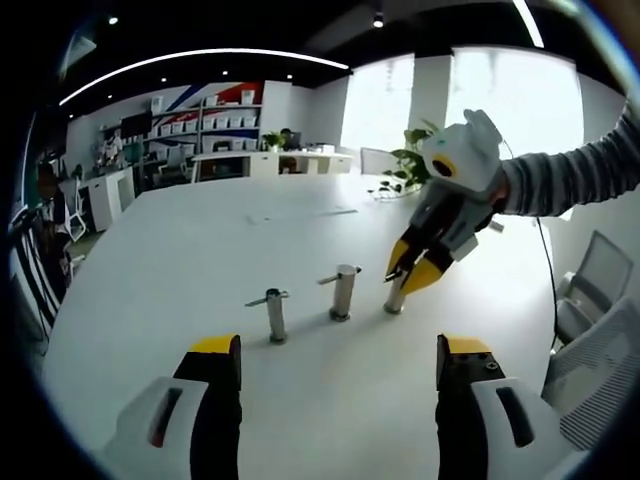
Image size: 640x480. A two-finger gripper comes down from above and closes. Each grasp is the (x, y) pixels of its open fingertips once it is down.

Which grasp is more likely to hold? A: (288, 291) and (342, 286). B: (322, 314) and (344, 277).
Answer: B

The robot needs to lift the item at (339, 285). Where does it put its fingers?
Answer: [[319, 285], [361, 305]]

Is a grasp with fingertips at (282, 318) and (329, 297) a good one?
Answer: No

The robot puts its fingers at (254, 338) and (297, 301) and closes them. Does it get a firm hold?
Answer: Yes

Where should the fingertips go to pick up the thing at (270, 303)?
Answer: [[240, 324], [306, 310]]

